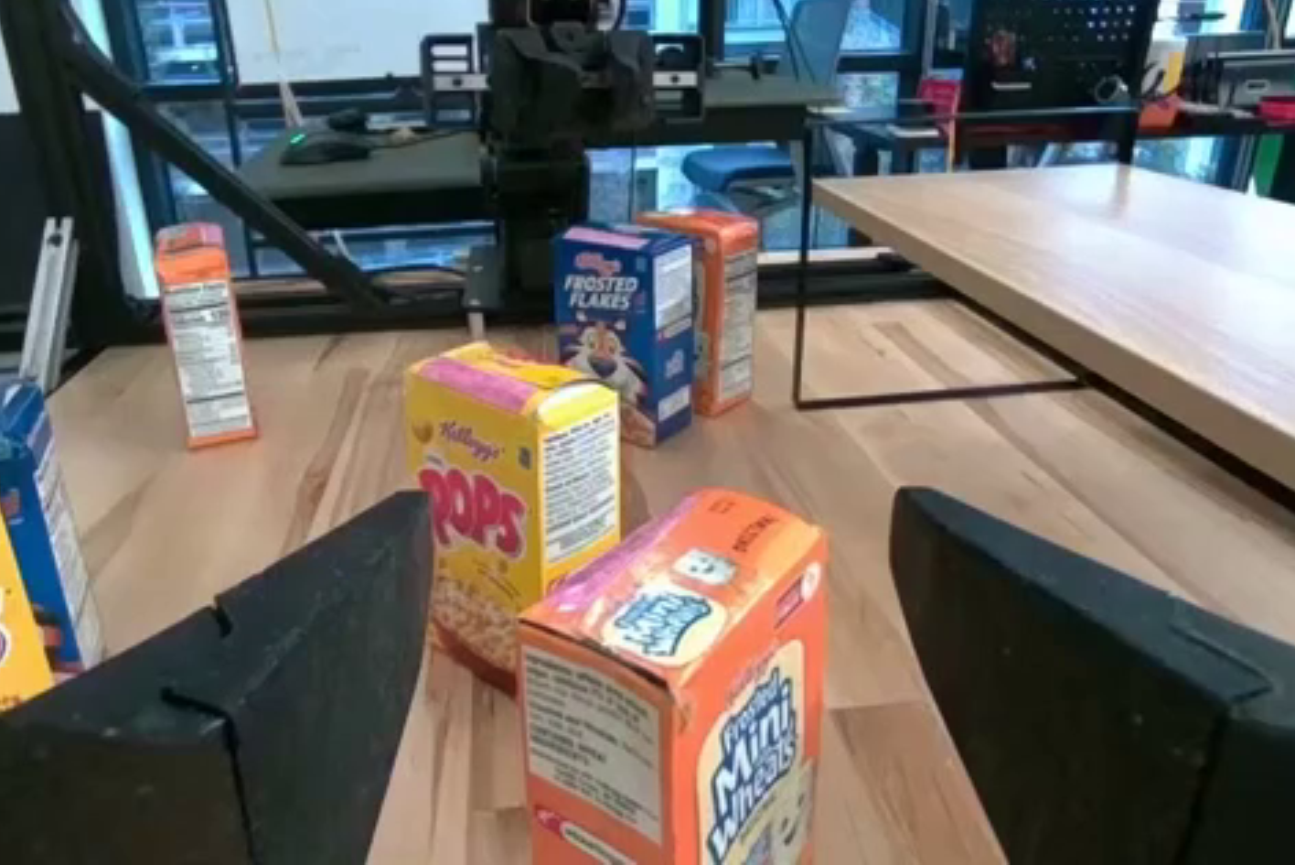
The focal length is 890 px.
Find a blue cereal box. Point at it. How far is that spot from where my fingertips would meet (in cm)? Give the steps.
Where the fingertips would meet: pixel (673, 524), depth ≈ 10.9 cm
Blue cereal box: pixel (621, 264), depth ≈ 49.8 cm
Ahead = object depth − fingertip depth = 49.8 − 10.9 = 38.9 cm
Right of the fingertips ≈ 0.9 cm
Down from the fingertips ≈ -7.9 cm
Straight-line distance = √(ahead² + right² + down²) = √(38.9² + 0.9² + (-7.9)²) = 39.7 cm
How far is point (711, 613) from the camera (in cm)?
18.9
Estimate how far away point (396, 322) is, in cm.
75.8
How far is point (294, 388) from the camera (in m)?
0.638
